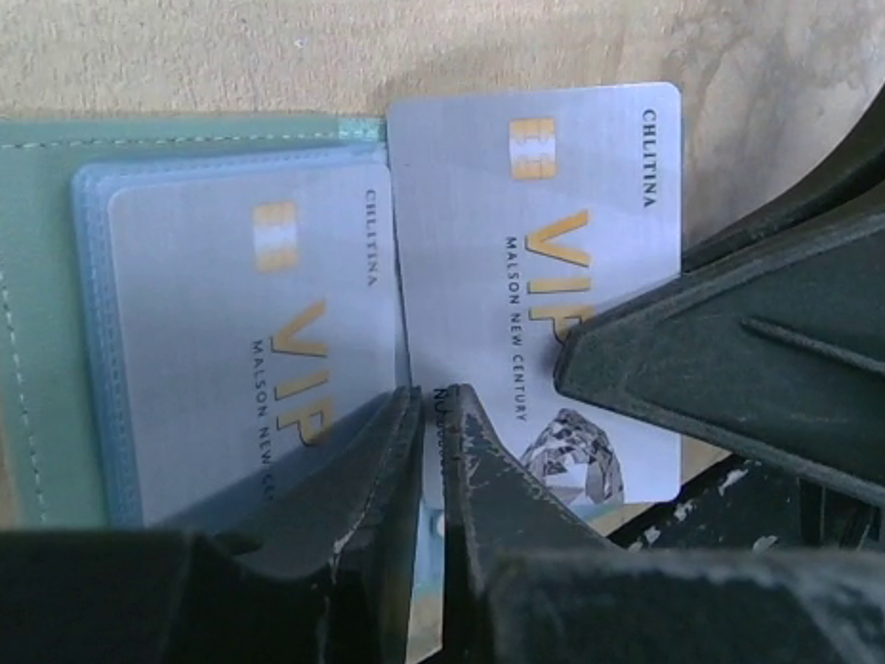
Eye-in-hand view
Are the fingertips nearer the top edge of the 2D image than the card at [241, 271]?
No.
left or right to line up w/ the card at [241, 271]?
Left.
